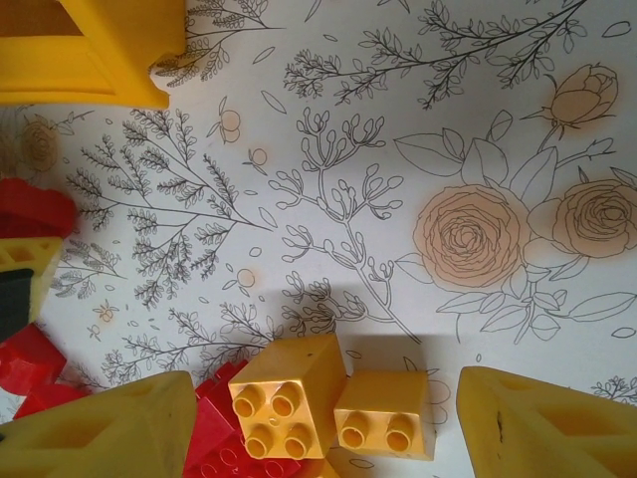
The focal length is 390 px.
[request] Poking the orange-yellow lego at (383, 407) so it drifts away from the smooth boxy yellow brick at (286, 392): right or left side, as the camera sees it?
[reply] left
[request] Once the image is turned upside down by a half-turn rotation, is the smooth boxy yellow brick at (286, 392) on the left or right of the orange-yellow lego at (383, 407)?
[reply] right
